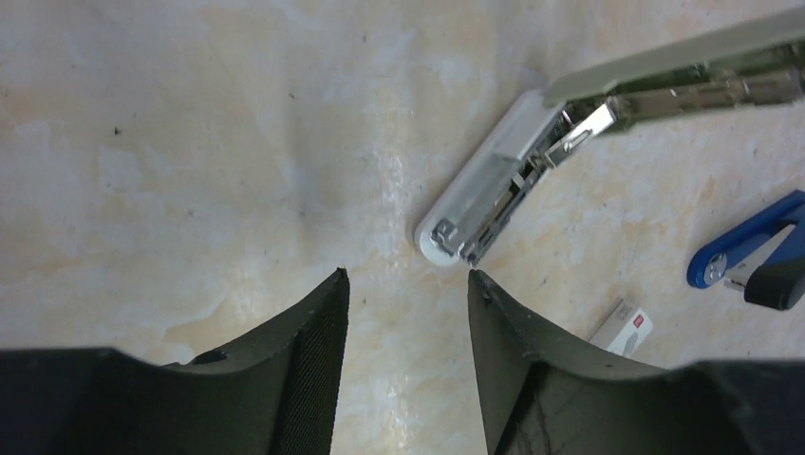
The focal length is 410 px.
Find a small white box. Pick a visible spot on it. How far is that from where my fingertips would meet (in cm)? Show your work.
Where the fingertips would meet: at (409, 281), depth ~ 14.9 cm
Small white box: at (622, 334), depth ~ 29.3 cm
Ahead = object depth - fingertip depth = 29.3 - 14.9 = 14.4 cm
Right of the fingertips ~ 15.3 cm
Down from the fingertips ~ 5.7 cm
Distance = sqrt(ahead**2 + right**2 + down**2) = sqrt(14.4**2 + 15.3**2 + 5.7**2) = 21.8 cm
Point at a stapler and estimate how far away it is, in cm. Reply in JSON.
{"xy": [730, 68], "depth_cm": 14.1}
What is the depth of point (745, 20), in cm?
27.5
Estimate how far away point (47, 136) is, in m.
0.139
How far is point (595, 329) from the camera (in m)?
0.304
